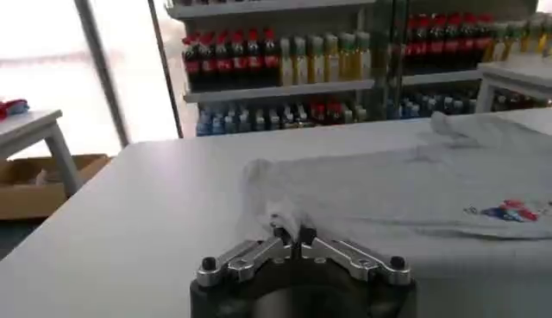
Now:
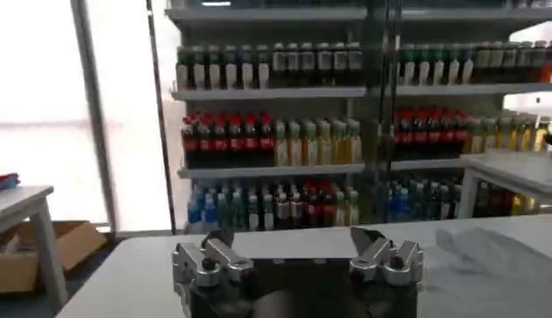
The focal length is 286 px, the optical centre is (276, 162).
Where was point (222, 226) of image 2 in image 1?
hidden
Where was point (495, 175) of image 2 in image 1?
[515, 80]
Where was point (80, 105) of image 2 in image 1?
[78, 35]
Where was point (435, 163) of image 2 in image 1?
[450, 76]
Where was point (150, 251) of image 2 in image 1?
[156, 151]
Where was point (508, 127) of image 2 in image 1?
[537, 31]
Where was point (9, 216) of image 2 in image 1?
[22, 137]
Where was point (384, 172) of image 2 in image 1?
[394, 89]
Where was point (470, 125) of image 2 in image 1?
[494, 31]
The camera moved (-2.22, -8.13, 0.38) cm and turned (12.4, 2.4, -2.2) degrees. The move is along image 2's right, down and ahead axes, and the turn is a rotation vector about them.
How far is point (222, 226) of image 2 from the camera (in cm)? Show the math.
Match in image 1: hidden, so can't triangulate
Depth ≈ 138.8 cm
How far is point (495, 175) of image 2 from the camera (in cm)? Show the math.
Match in image 1: (515, 80)
Lens distortion: small
With the camera's turn undone = (515, 80) rotated by (-12.4, -2.4, 2.2) degrees = (490, 154)
Shift in y = 154 − 175 = -21 px
Pixels from centre = 154 − 162 = -8 px
Depth = (focal length × move down − pixels from centre × move ahead) ÷ shift = (286 × (-8.13) − (-8) × 0.38) ÷ (-21) = (-2325.18 − (-3.04)) ÷ (-21) = -2322.14 ÷ (-21) = 110.6 cm
